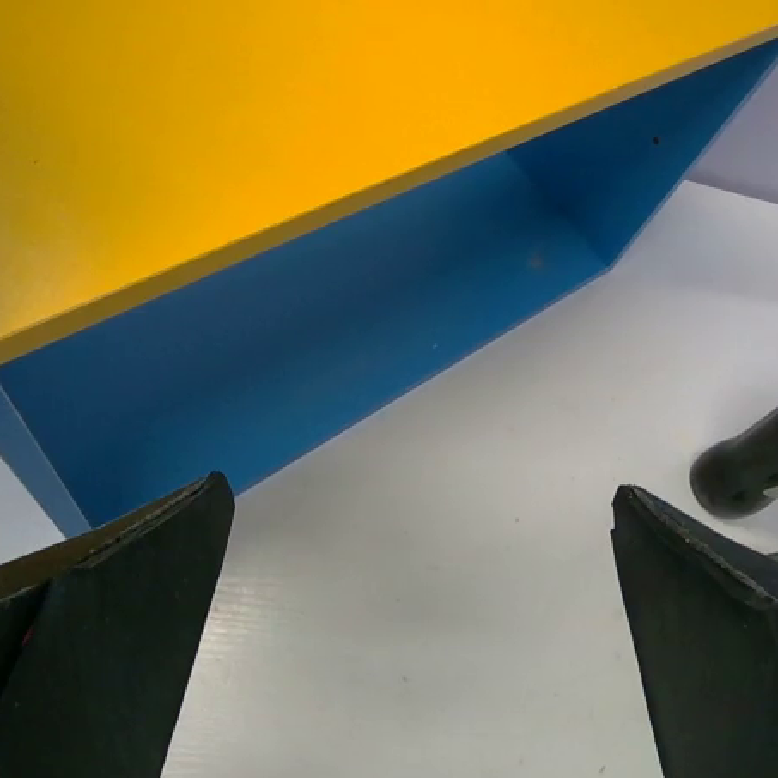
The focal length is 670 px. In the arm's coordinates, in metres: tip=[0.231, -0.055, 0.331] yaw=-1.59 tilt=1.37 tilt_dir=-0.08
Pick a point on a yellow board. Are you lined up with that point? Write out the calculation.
Yellow board: at (102, 153)
Where the gripper would land if lowered vertically: (283, 668)
Gap right in the picture ~ -0.101 m
Gap up in the picture ~ 0.126 m
Picture right, in the arm's axes = (cos(yaw), sin(yaw)) = (cos(-1.59), sin(-1.59)) = (-0.019, -1.000)
Picture up, in the arm's axes = (-sin(yaw), cos(yaw)) = (1.000, -0.019)
Move = gap right * picture right + gap up * picture up = -0.101 * (-0.019, -1.000) + 0.126 * (1.000, -0.019) = (0.128, 0.099) m
New position = tip + move = (0.231, -0.055) + (0.128, 0.099) = (0.359, 0.044) m
Length of the move = sqrt(0.128**2 + 0.099**2) = 0.162 m
Lined up (within 0.02 m)? 0.162 >= 0.02, so no
